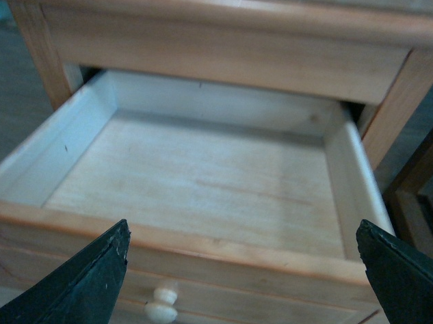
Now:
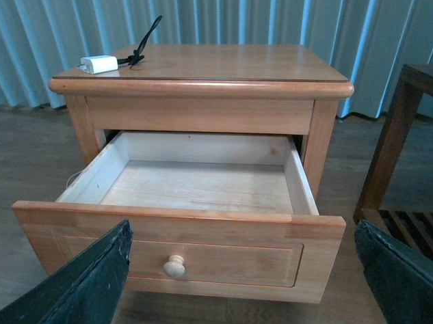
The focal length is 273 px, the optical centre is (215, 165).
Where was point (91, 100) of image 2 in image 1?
[51, 14]
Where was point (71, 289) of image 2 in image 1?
on the gripper
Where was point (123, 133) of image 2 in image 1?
[108, 71]
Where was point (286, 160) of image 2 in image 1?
[331, 134]
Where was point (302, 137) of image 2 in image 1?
[363, 104]
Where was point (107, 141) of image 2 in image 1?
[84, 81]
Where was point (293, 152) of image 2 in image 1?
[348, 127]
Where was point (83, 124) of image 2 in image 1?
[44, 52]
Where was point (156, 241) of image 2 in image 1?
[134, 271]
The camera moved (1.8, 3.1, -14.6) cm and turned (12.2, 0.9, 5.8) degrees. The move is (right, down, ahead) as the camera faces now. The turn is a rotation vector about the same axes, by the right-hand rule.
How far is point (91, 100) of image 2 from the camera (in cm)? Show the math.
Match in image 1: (51, 14)
Lens distortion: small
Without the rotation = (51, 14) rotated by (-12.2, -0.9, -5.8) degrees = (48, 97)
Shift in x = 48 - 91 = -43 px
Pixels from centre = 48 - 215 = -167 px
Depth = (focal length * move right - pixels from centre * move ahead) / shift = (273 * 1.8 - (-167) * (-14.6)) / (-43) = (491.4 - 2438.2) / (-43) = -1946.8 / (-43) = 45.3 cm
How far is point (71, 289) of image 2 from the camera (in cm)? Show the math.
Match in image 1: it moves with the camera, so can't triangulate
Estimated depth ≈ 6.5 cm
